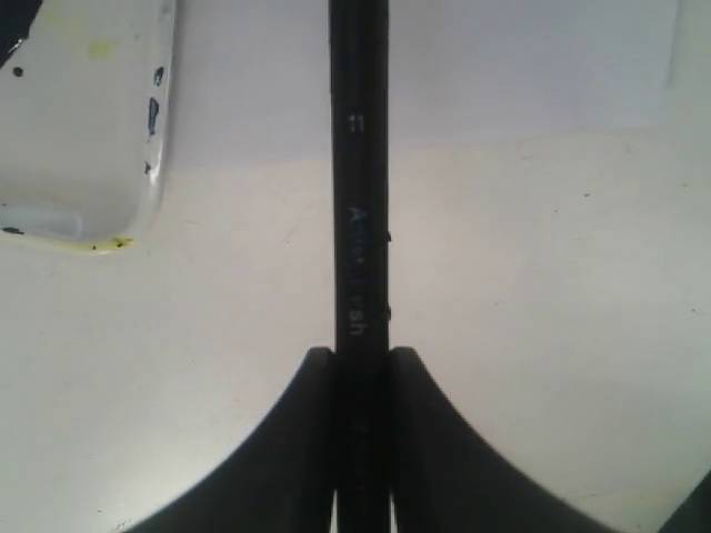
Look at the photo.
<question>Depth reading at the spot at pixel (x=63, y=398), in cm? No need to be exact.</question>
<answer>About 27 cm from the camera.</answer>
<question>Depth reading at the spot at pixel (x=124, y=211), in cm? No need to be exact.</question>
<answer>About 21 cm from the camera.</answer>
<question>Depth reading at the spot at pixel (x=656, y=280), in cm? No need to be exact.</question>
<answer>About 23 cm from the camera.</answer>
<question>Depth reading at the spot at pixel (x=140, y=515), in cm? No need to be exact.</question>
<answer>About 31 cm from the camera.</answer>
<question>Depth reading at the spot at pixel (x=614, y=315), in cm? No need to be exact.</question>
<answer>About 24 cm from the camera.</answer>
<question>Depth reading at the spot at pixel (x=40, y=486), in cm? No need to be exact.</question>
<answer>About 30 cm from the camera.</answer>
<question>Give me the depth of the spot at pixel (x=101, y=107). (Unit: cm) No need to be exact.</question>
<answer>About 20 cm.</answer>
